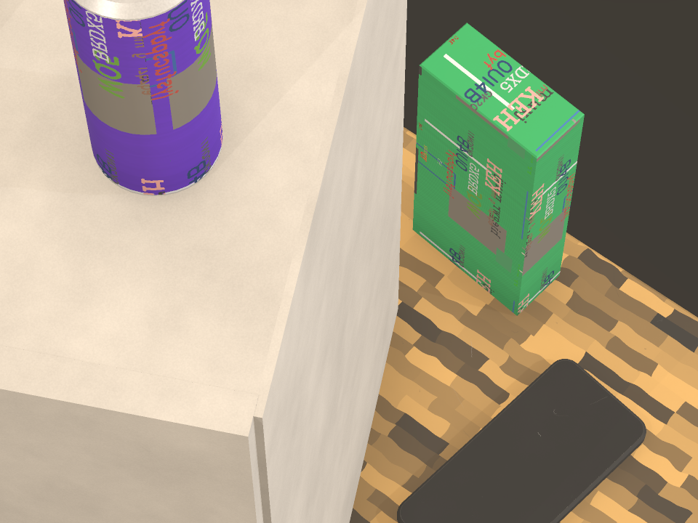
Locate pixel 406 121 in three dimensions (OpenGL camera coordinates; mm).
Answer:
(54, 131, -2257)

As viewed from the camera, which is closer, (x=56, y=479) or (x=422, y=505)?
(x=56, y=479)

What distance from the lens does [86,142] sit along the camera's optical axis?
98.1 centimetres

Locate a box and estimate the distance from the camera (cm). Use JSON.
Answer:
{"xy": [494, 167], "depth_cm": 135.1}

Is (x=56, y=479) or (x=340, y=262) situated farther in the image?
(x=340, y=262)

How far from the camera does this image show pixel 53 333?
94.0 cm

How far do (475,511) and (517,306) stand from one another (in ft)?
0.44

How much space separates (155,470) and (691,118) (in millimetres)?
1043

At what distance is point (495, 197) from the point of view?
1377mm

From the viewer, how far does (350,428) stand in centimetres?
130.0

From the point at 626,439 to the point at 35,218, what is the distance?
0.56 m

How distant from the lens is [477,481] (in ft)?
4.62

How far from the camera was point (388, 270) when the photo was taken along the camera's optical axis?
135.7 centimetres

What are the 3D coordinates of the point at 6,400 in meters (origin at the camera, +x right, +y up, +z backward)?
(-0.133, -0.054, -0.937)

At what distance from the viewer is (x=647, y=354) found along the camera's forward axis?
1.46 meters

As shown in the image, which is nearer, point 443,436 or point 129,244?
point 129,244

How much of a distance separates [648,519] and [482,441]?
4.22 inches

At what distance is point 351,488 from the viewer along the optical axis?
137.8cm
